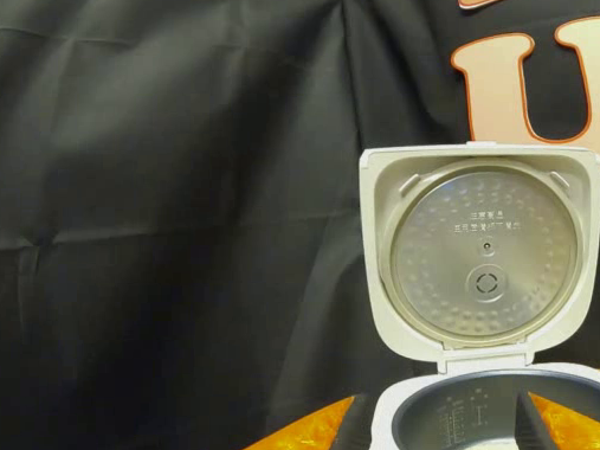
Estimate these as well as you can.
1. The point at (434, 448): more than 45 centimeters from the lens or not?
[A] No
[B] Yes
[A] No
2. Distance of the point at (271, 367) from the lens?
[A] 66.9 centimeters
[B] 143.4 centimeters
[A] 66.9 centimeters
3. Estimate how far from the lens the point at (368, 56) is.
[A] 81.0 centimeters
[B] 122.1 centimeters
[A] 81.0 centimeters
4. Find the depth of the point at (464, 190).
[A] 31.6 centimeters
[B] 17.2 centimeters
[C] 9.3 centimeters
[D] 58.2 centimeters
[A] 31.6 centimeters
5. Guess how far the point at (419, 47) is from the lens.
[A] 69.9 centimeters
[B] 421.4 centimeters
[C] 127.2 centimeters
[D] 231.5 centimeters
[A] 69.9 centimeters
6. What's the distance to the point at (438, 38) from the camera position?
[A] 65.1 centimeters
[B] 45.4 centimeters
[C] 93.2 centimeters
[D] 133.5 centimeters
[A] 65.1 centimeters
